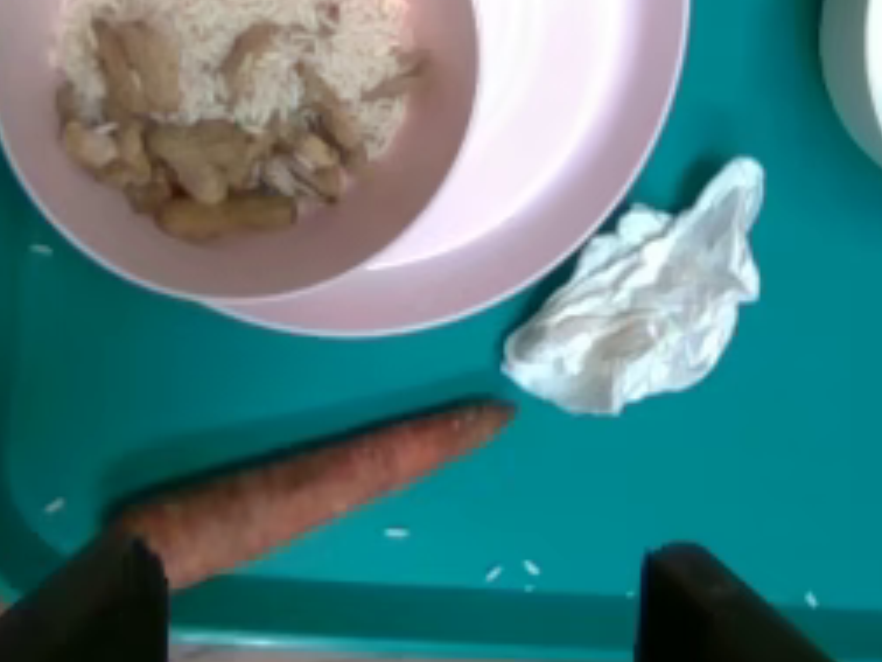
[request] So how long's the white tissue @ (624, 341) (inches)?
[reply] Probably 3.6 inches.
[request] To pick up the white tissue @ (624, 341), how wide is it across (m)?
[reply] I'd estimate 0.048 metres.
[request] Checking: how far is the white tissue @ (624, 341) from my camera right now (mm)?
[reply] Close to 331 millimetres.
